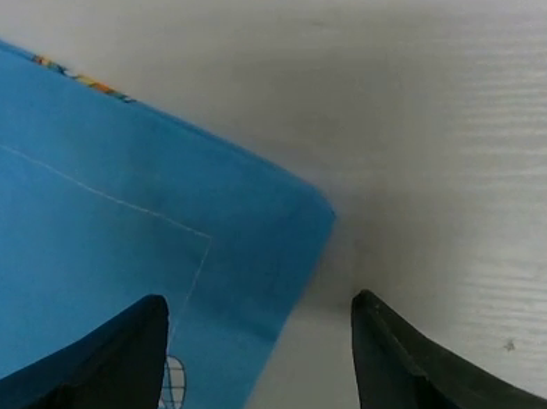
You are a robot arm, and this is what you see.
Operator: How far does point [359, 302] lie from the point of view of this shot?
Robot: about 13.7 cm
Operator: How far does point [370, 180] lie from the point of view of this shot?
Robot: about 13.9 cm
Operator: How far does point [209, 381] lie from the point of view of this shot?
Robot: about 17.1 cm
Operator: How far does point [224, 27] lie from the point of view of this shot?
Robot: about 13.4 cm
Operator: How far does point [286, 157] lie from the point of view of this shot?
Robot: about 14.1 cm
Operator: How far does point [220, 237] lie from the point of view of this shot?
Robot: about 15.2 cm
